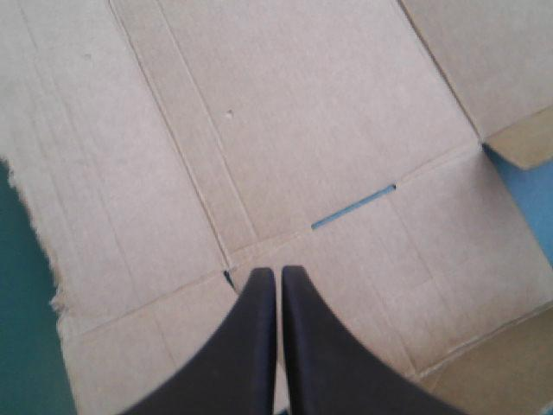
The board located at 302,113 has a depth from the camera of 27.8 centimetres.
The estimated depth of pixel 163,247 from the camera is 26.7 centimetres.
Along the camera's viewing axis, pixel 326,67 is 28.2 centimetres out.
